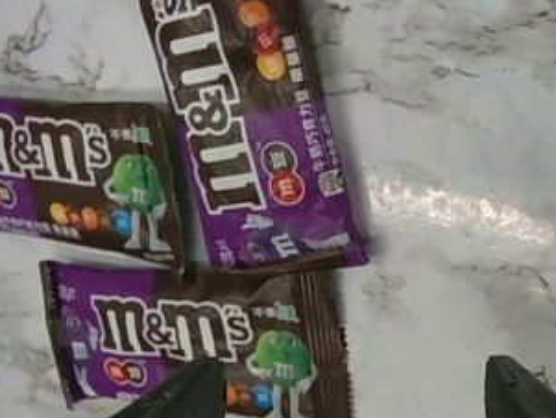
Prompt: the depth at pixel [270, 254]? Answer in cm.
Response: about 24.6 centimetres

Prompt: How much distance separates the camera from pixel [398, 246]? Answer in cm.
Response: about 23.3 centimetres

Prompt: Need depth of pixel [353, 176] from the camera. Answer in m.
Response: about 0.235 metres

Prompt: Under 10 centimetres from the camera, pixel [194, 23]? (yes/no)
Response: no

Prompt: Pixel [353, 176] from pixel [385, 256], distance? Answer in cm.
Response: about 2.8 centimetres

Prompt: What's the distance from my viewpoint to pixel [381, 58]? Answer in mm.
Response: about 220 millimetres

